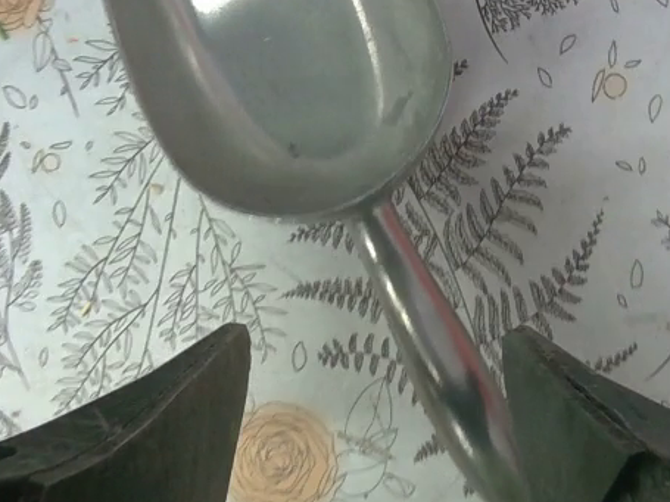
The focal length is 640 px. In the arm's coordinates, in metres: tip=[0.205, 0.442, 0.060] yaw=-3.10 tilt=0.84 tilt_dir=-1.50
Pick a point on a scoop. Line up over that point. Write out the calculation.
Scoop: pixel (270, 2)
Spot straight below the gripper: (382, 312)
Offset right in the image ≈ -0.033 m
Offset up in the image ≈ 0.096 m
Image right, in the arm's axes = (cos(yaw), sin(yaw)) = (cos(-3.10), sin(-3.10)) = (-0.999, -0.042)
Image up, in the arm's axes = (-sin(yaw), cos(yaw)) = (0.042, -0.999)
Move = offset right * image right + offset up * image up = -0.033 * (-0.999, -0.042) + 0.096 * (0.042, -0.999) = (0.037, -0.095) m
Goal = tip + move = (0.205, 0.442) + (0.037, -0.095) = (0.242, 0.347) m
Length of the move = sqrt(0.037^2 + (-0.095)^2) = 0.102 m
Already lined up (within 0.02 m)? 0.102 >= 0.02, so no
